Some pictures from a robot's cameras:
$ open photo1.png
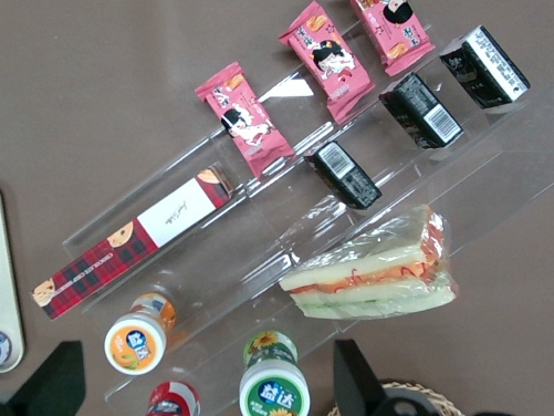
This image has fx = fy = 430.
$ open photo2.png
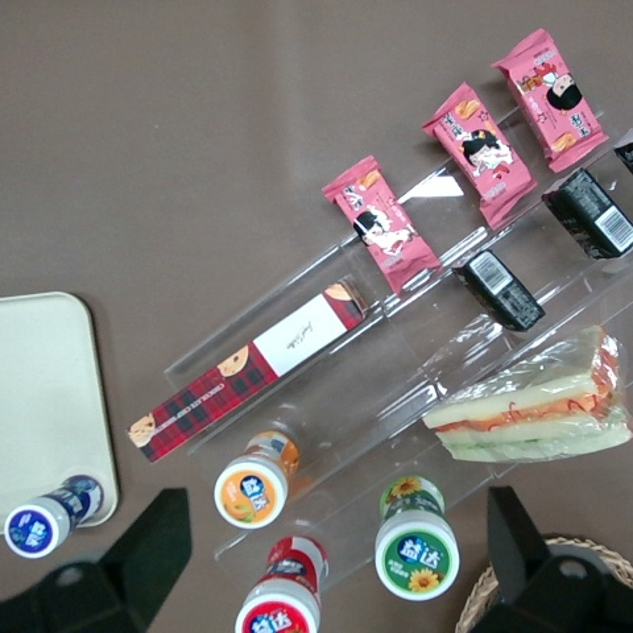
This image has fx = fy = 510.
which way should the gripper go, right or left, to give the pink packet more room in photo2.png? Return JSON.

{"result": "left"}

